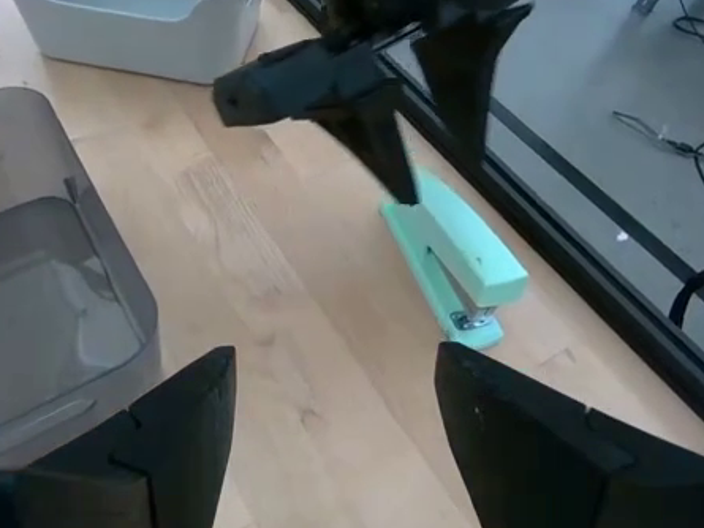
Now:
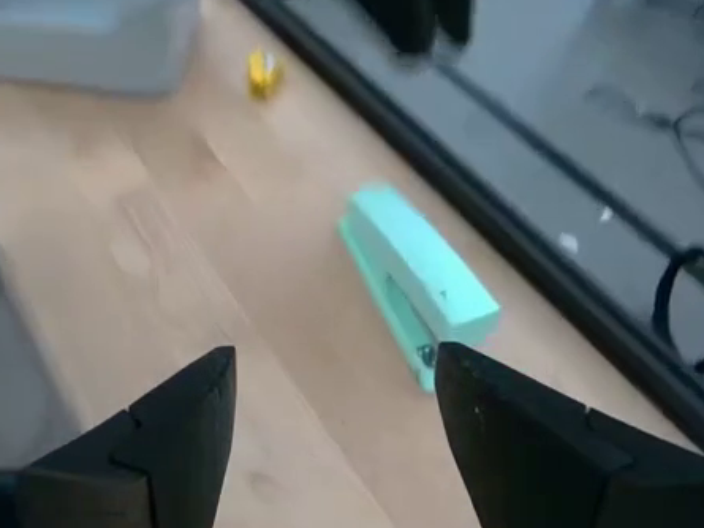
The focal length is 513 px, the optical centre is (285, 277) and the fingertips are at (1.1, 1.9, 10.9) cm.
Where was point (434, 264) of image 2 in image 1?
[470, 236]
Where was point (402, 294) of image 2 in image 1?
[439, 264]
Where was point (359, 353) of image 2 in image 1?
[398, 315]
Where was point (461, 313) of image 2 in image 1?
[494, 276]
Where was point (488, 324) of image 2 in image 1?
[518, 288]
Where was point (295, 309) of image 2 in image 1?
[341, 274]
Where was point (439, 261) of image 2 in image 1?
[474, 233]
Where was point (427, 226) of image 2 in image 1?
[465, 205]
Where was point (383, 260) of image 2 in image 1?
[423, 234]
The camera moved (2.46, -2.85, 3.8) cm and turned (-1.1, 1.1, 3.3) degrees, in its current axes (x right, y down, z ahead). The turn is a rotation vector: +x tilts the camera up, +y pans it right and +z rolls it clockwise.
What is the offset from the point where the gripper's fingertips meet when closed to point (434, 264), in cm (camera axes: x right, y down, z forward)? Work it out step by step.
In image 1: (470, 236)
Lens distortion: small
With the camera's turn undone = (470, 236) rotated by (1.1, -1.1, -3.3) degrees = (456, 216)
Shift in y = 216 - 264 = -48 px
Pixels from centre = 216 - 277 = -61 px
Depth = (focal length × move down - pixels from centre × move ahead) / shift = (513 × (-2.85) - (-61) × 3.8) / (-48) = (-1462.05 - (-231.8)) / (-48) = -1230.25 / (-48) = 25.6 cm
Right of the camera = (x - centre x) × depth / focal length = (434 - 285) × 25.6 / 513 = 7.4 cm
Down from the camera = (y - centre y) × depth / focal length = (264 - 277) × 25.6 / 513 = -0.6 cm
Offset = (right, down, depth) - fingertips = (7.4, -0.6, 25.6) - (1.1, 1.9, 10.9) = (6.3, -2.5, 14.7) cm
Would the fingertips close on that exact spot? no
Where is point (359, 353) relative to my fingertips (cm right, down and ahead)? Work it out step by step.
In image 1: (398, 315)
Lens distortion: small
With the camera's turn undone = (398, 315) rotated by (1.1, -1.1, -3.3) degrees = (389, 299)
Shift in y = 299 - 353 = -54 px
Pixels from centre = 299 - 277 = 22 px
Depth = (focal length × move down - pixels from centre × move ahead) / shift = (513 × (-2.85) - 22 × 3.8) / (-54) = (-1462.05 - 83.6) / (-54) = -1545.65 / (-54) = 28.6 cm
Right of the camera = (x - centre x) × depth / focal length = (359 - 285) × 28.6 / 513 = 4.1 cm
Down from the camera = (y - centre y) × depth / focal length = (353 - 277) × 28.6 / 513 = 4.2 cm
Offset = (right, down, depth) - fingertips = (4.1, 4.2, 28.6) - (1.1, 1.9, 10.9) = (3.0, 2.3, 17.7) cm
Would the fingertips close on that exact spot? no
